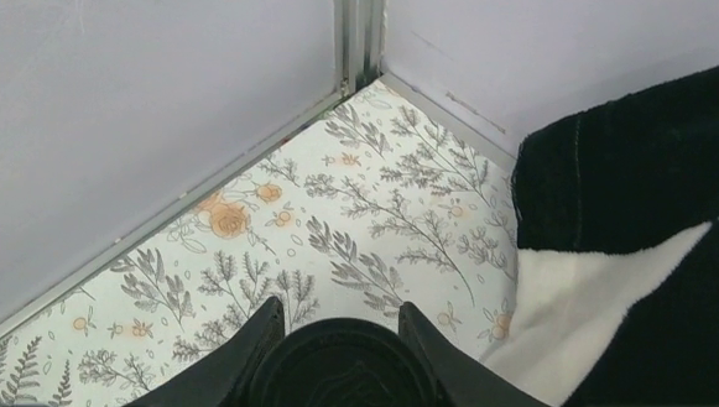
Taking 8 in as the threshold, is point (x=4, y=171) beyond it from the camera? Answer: yes
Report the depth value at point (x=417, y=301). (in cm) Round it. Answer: 36 cm
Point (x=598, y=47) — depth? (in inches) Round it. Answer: 14 in
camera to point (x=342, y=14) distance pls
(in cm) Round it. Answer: 46 cm
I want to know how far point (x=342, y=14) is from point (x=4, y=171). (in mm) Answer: 282 mm
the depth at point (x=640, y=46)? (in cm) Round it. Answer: 33 cm
